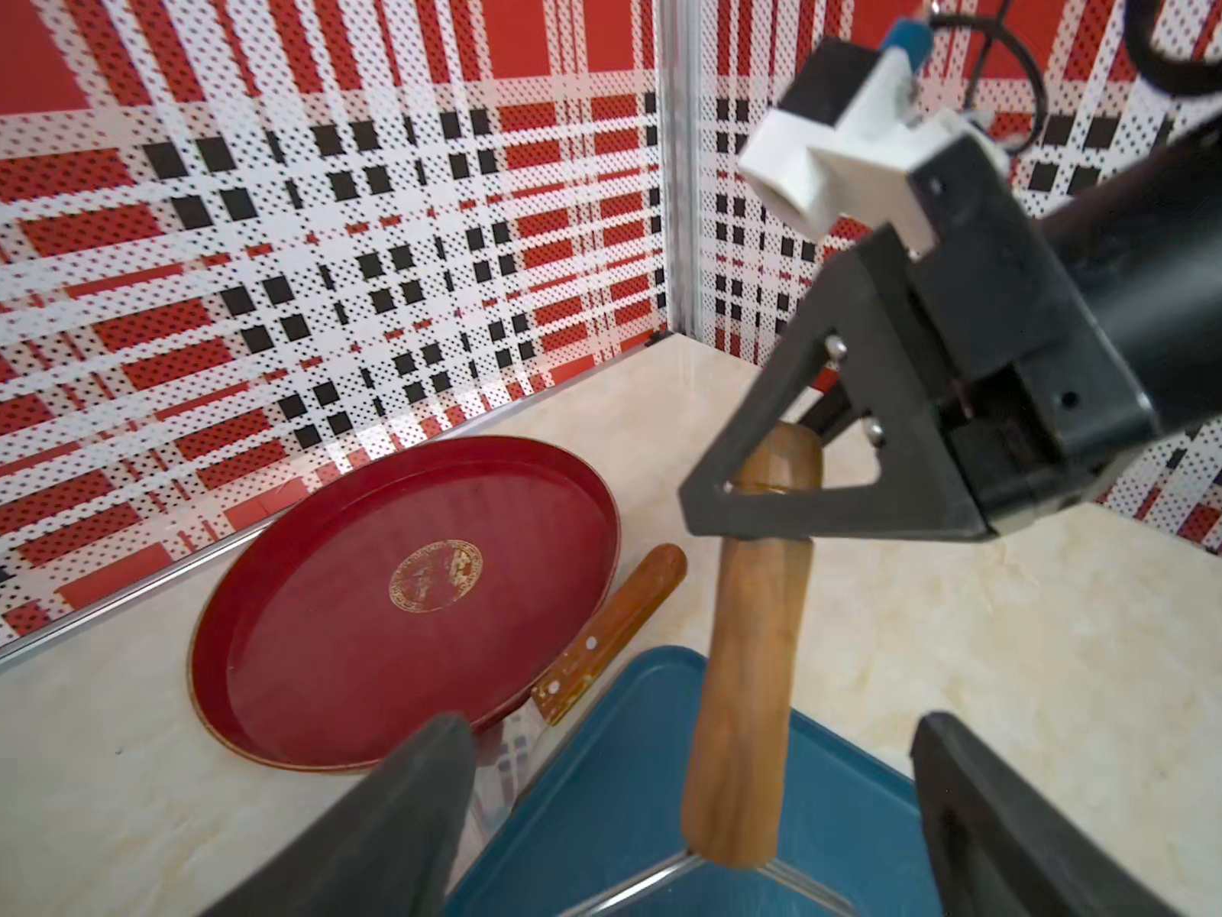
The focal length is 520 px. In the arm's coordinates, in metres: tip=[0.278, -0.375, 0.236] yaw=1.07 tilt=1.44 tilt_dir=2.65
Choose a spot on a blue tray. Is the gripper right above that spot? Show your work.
Blue tray: at (593, 826)
Where the gripper would land: below the image
Gap right in the image: about -0.056 m
Gap up in the image: about 0.073 m
Image right, in the arm's axes = (cos(yaw), sin(yaw)) = (cos(1.07), sin(1.07)) = (0.480, 0.877)
Image up, in the arm's axes = (-sin(yaw), cos(yaw)) = (-0.877, 0.480)
Move = gap right * image right + gap up * image up = -0.056 * (0.480, 0.877) + 0.073 * (-0.877, 0.480) = (-0.091, -0.014) m
New position = tip + move = (0.278, -0.375) + (-0.091, -0.014) = (0.187, -0.389) m
Length of the move = sqrt((-0.091)^2 + (-0.014)^2) = 0.092 m
Lined up (within 0.02 m)? 0.092 >= 0.02, so no
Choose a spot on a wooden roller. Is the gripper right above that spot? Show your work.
Wooden roller: at (741, 740)
Where the gripper would land: below the image
Gap right in the image: about 0.014 m
Gap up in the image: about 0.022 m
Image right, in the arm's axes = (cos(yaw), sin(yaw)) = (cos(1.07), sin(1.07)) = (0.480, 0.877)
Image up, in the arm's axes = (-sin(yaw), cos(yaw)) = (-0.877, 0.480)
Move = gap right * image right + gap up * image up = 0.014 * (0.480, 0.877) + 0.022 * (-0.877, 0.480) = (-0.013, 0.023) m
New position = tip + move = (0.278, -0.375) + (-0.013, 0.023) = (0.265, -0.352) m
Length of the move = sqrt((-0.013)^2 + 0.023^2) = 0.026 m
Lined up (within 0.02 m)? 0.026 >= 0.02, so no
